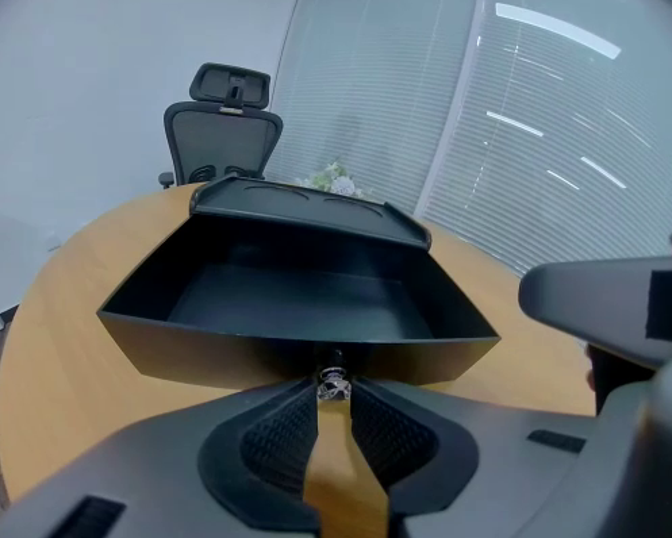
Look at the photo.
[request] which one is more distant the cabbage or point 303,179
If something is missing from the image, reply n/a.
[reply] n/a
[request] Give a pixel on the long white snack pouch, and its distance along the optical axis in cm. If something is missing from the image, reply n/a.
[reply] n/a
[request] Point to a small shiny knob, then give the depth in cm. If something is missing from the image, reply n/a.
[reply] 333,385, 9.6 cm
